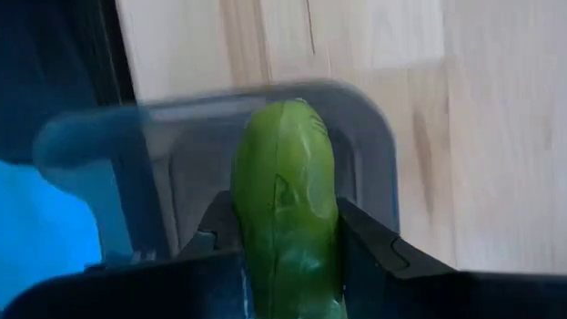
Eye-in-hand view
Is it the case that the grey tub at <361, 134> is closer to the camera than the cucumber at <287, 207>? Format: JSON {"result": false}
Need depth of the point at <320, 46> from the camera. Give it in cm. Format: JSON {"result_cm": 17}
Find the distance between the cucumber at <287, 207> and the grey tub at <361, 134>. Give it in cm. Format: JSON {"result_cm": 10}
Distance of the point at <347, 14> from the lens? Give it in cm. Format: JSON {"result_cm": 17}
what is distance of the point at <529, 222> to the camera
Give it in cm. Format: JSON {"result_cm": 16}
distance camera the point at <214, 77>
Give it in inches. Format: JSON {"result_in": 8}
